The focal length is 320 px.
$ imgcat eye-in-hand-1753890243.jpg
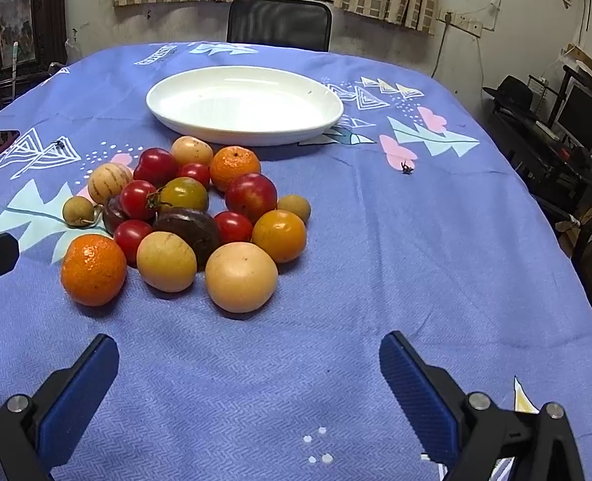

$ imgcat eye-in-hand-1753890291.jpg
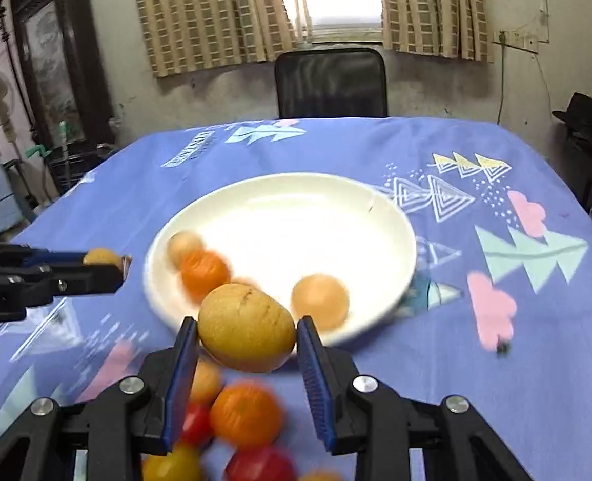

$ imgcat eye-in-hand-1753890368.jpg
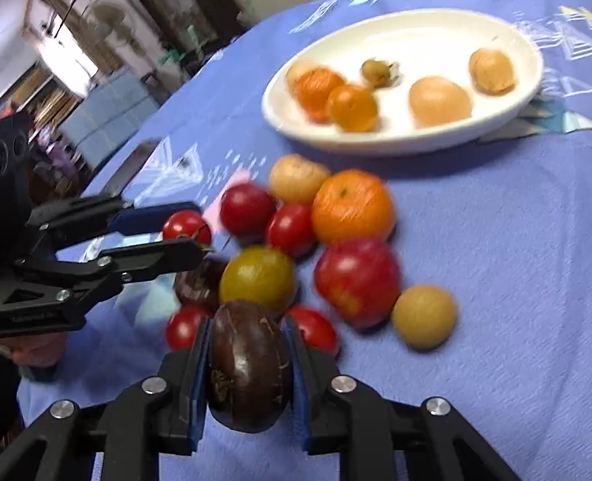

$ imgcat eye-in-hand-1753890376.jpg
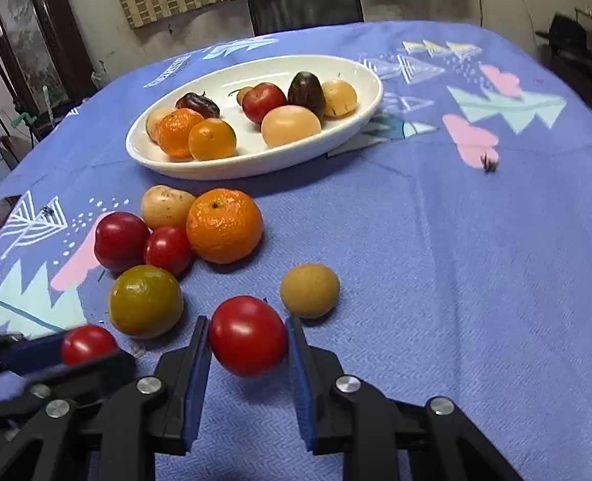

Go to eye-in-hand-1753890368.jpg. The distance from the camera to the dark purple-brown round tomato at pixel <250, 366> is 8.0 centimeters.
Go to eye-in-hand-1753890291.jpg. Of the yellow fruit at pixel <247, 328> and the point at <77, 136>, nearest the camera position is the yellow fruit at pixel <247, 328>.
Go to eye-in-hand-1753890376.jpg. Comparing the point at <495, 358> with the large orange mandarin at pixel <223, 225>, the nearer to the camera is the point at <495, 358>.
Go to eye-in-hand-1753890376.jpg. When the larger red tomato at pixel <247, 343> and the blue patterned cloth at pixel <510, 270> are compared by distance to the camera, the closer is the larger red tomato.
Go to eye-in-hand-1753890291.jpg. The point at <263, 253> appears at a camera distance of 32.3 centimeters.
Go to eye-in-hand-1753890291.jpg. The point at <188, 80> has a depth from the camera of 134.6 centimeters.
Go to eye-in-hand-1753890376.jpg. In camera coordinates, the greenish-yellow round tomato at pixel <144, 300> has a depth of 13.8 centimeters.
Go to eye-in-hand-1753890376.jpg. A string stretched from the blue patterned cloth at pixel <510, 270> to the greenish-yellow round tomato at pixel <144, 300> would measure 19.6 centimeters.
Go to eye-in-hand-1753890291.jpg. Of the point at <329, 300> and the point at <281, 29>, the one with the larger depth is the point at <281, 29>.
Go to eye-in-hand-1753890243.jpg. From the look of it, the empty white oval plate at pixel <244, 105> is 41.6 centimeters from the camera.
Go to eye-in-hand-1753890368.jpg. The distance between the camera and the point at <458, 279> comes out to 13.8 centimeters.
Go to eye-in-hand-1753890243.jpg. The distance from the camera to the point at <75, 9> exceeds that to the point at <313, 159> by 70.2 centimeters.
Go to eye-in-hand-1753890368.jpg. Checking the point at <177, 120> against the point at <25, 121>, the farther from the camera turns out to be the point at <177, 120>.
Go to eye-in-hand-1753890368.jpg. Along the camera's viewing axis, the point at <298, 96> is 24.3 centimeters out.
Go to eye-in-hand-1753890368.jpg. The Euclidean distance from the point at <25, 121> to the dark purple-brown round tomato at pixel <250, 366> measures 19.8 centimeters.
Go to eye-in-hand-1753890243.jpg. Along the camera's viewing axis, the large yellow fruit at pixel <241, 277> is 18.2 centimeters out.
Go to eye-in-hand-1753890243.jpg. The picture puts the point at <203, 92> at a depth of 42.4 centimeters.
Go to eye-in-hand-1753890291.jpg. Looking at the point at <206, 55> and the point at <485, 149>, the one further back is the point at <206, 55>.
